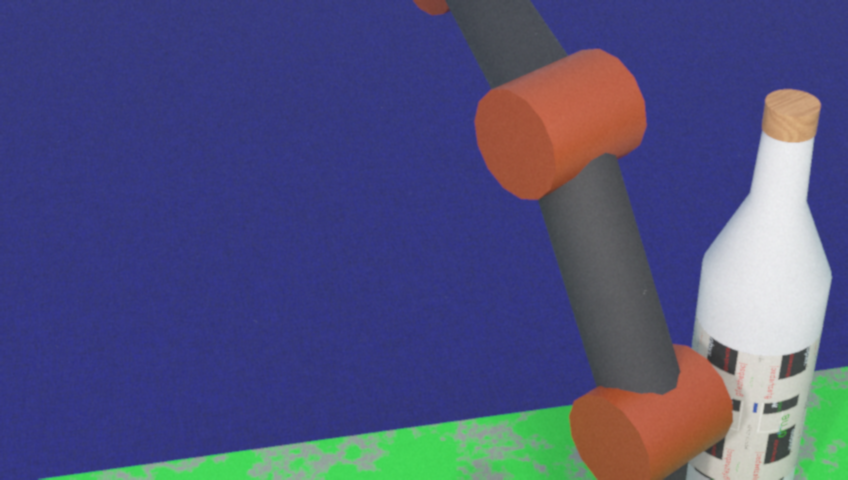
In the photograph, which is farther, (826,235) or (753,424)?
(826,235)

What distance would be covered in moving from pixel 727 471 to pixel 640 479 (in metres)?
0.121

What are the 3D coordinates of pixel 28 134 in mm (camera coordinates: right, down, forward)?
(-725, -193, 2703)

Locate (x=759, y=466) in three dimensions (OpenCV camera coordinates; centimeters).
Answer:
(21.2, 14.3, 92.9)

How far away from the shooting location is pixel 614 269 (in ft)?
2.694

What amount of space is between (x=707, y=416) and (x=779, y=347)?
66 millimetres

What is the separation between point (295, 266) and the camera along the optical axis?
7.757ft

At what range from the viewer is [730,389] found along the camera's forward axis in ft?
2.949

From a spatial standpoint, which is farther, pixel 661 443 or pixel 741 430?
pixel 741 430

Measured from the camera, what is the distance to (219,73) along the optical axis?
288.5 cm

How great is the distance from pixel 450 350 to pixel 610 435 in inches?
53.13

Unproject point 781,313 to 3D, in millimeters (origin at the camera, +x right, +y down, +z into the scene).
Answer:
(208, 43, 858)

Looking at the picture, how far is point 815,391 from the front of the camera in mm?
1075

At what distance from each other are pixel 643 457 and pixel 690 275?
5.056 feet

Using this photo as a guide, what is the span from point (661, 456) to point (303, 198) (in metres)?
1.739

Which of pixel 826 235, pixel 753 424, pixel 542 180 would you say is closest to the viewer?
pixel 542 180

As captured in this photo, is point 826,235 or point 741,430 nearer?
point 741,430

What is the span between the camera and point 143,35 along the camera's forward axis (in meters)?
3.017

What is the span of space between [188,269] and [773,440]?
5.123ft

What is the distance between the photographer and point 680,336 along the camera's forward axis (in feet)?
7.260

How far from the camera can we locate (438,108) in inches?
108.99

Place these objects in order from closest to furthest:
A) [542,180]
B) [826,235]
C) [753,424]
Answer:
[542,180], [753,424], [826,235]

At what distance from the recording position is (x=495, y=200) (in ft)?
8.250
